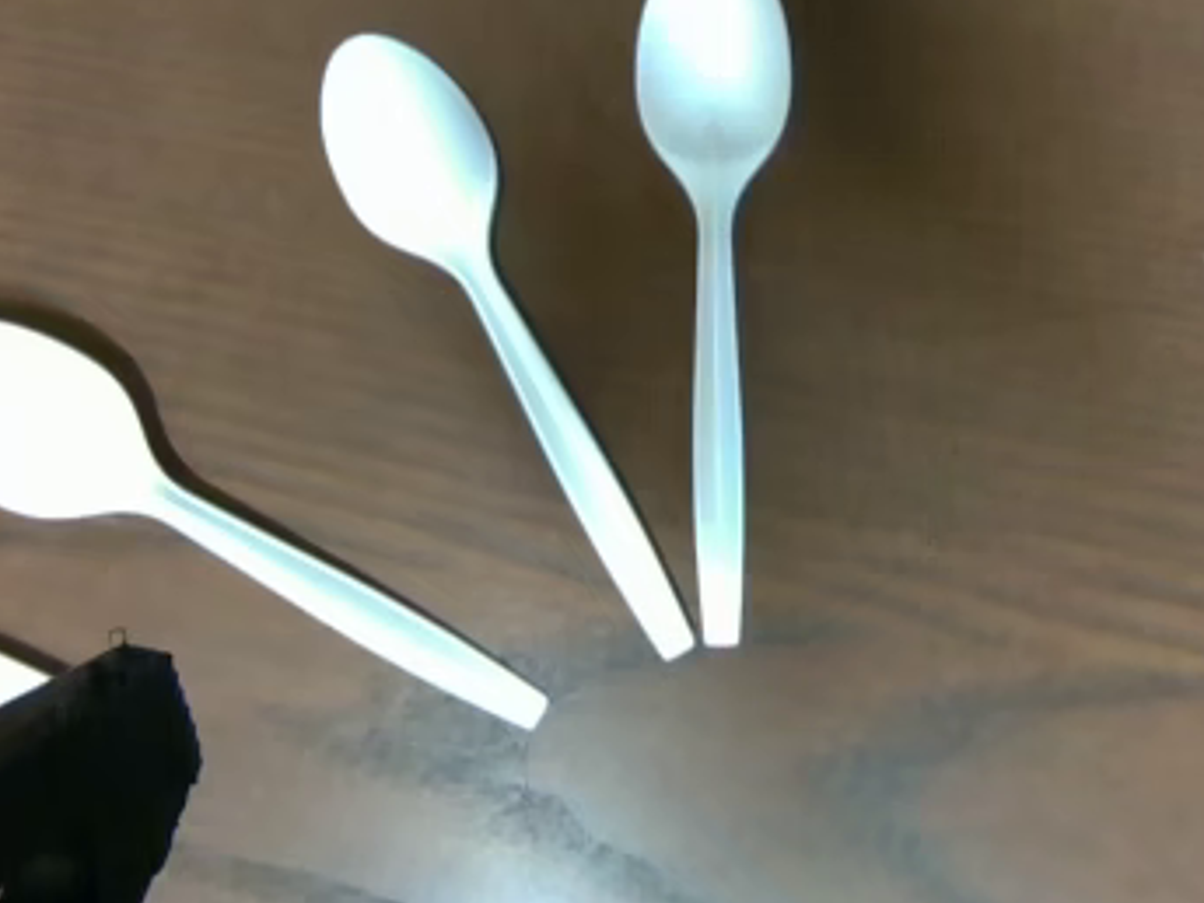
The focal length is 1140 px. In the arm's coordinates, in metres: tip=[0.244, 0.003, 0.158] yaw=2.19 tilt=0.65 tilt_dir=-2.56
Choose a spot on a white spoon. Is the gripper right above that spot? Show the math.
White spoon: at (715, 33)
Going straight down, the gripper lands at: (678, 601)
Offset right in the picture ≈ 0.006 m
Offset up in the picture ≈ 0.133 m
Picture right, in the arm's axes = (cos(yaw), sin(yaw)) = (cos(2.19), sin(2.19)) = (-0.580, 0.814)
Picture up, in the arm's axes = (-sin(yaw), cos(yaw)) = (-0.814, -0.580)
Move = offset right × picture right + offset up × picture up = 0.006 × (-0.580, 0.814) + 0.133 × (-0.814, -0.580) = (-0.112, -0.072) m
New position = tip + move = (0.244, 0.003) + (-0.112, -0.072) = (0.132, -0.069) m
Distance to move = √((-0.112)² + (-0.072)²) = 0.133 m
Lined up (within 0.02 m)? 0.133 ≥ 0.02, so no
